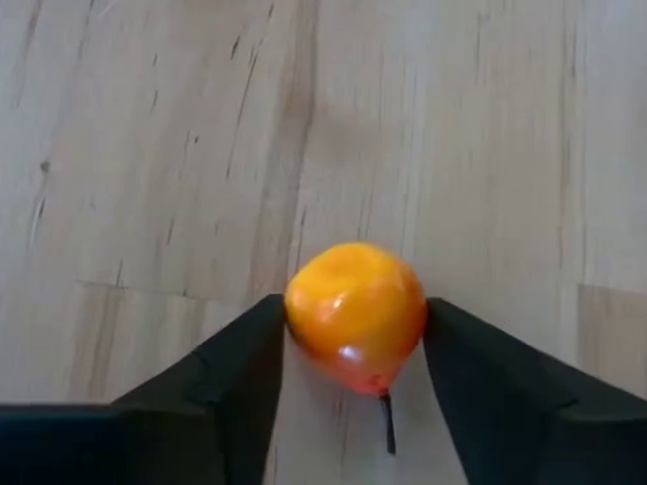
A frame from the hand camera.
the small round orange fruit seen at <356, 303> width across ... 3.0 centimetres
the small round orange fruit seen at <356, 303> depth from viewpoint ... 9.1 centimetres
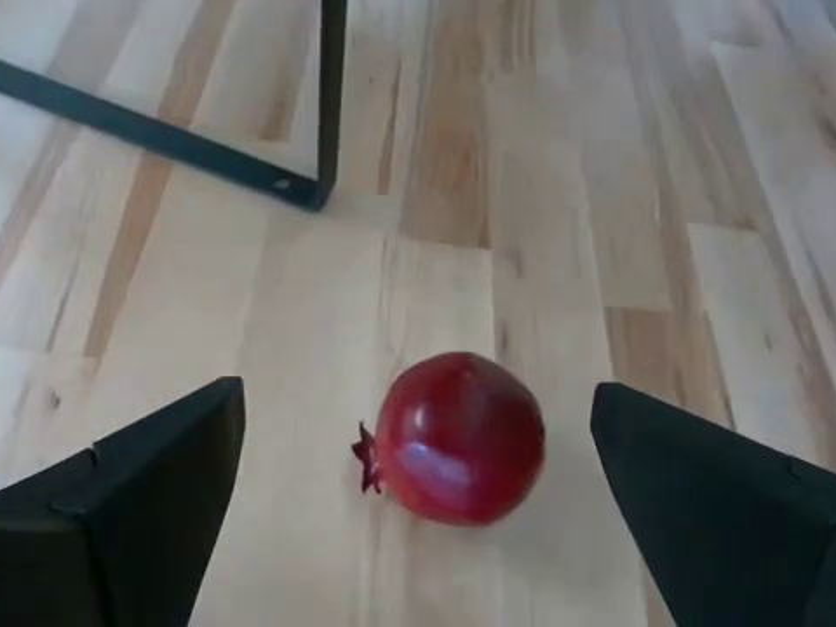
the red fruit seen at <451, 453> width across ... 4.5 centimetres
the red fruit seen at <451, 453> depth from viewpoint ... 14.4 centimetres
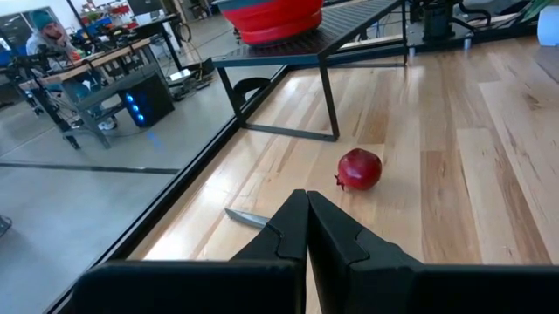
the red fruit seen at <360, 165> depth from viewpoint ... 30.7 centimetres
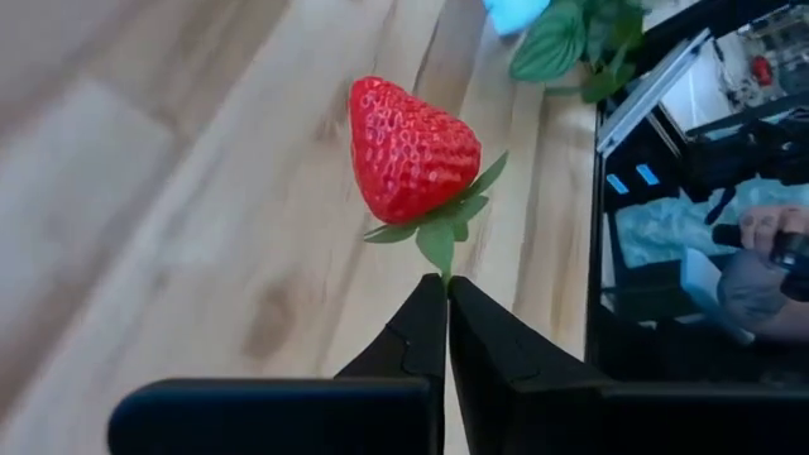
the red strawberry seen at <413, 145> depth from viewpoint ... 9.6 centimetres
